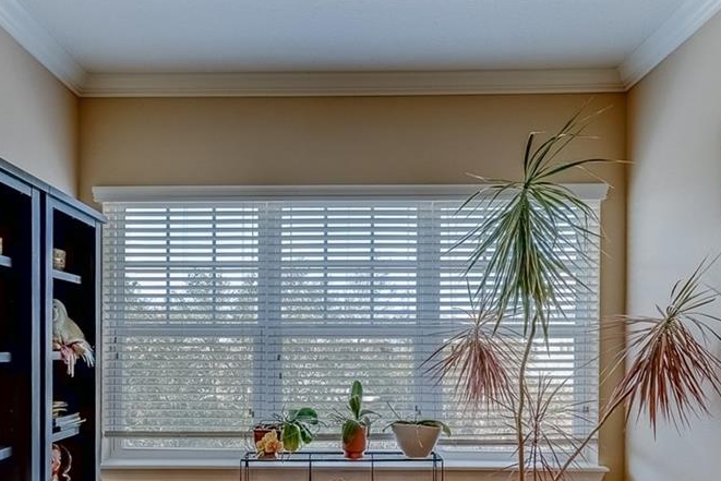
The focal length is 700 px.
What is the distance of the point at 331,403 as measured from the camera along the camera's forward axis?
142 inches

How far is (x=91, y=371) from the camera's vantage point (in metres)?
2.86

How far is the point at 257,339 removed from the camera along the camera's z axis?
363 cm

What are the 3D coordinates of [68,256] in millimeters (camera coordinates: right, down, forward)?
(-1231, 82, 2843)

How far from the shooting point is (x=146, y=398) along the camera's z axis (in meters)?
3.58

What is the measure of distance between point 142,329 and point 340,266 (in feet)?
3.64

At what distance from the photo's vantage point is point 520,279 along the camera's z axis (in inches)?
117

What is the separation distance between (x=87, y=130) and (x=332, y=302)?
159 centimetres

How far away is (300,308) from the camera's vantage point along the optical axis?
3.66 m

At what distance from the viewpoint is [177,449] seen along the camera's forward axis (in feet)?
11.6

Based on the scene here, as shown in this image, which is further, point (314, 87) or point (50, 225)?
point (314, 87)

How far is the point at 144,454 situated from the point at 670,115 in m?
3.04

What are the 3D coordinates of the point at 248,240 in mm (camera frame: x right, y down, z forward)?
(-611, 22, 3688)

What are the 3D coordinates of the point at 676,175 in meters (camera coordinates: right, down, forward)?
(1.37, -0.26, 3.23)

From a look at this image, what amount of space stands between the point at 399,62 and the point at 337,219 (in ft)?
2.74

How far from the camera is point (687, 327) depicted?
9.62 ft

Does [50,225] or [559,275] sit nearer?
[50,225]

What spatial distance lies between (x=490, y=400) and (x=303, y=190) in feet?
4.65

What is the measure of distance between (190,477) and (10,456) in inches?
56.2

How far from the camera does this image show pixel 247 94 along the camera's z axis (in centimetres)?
375
